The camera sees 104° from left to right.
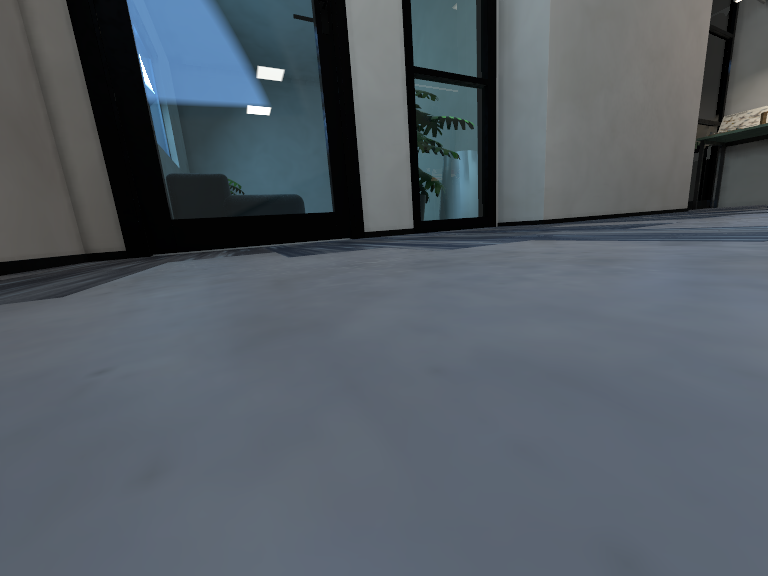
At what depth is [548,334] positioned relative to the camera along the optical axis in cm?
13.5

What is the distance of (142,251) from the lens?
134.7 centimetres

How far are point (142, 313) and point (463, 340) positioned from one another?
0.813ft

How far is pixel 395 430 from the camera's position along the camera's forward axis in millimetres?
79

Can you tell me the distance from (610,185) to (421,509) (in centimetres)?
274.8

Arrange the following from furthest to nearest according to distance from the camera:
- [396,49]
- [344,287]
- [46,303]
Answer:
[396,49]
[46,303]
[344,287]

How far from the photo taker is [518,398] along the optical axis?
3.49 inches

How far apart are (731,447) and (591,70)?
2.610 metres

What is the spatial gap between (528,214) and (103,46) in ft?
7.477

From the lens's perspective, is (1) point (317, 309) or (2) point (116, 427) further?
(1) point (317, 309)

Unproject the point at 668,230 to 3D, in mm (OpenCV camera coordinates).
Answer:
(639, -129, 673)

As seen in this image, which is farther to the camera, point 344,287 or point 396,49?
point 396,49

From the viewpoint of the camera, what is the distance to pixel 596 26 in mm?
1850

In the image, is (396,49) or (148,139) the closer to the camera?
(148,139)

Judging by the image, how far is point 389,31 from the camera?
1.684m

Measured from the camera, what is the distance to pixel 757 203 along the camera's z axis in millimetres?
3368

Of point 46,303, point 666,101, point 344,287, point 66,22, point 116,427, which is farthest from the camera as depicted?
point 666,101

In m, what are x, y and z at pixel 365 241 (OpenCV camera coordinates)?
(-0.080, -0.202, 1.304)

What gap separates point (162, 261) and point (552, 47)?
88.57 inches

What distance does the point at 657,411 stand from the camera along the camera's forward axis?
0.257 ft

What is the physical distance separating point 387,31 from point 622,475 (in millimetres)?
2190

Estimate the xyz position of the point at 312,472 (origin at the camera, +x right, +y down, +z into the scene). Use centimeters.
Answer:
(-1.6, 4.1, 6.7)

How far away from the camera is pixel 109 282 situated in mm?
467
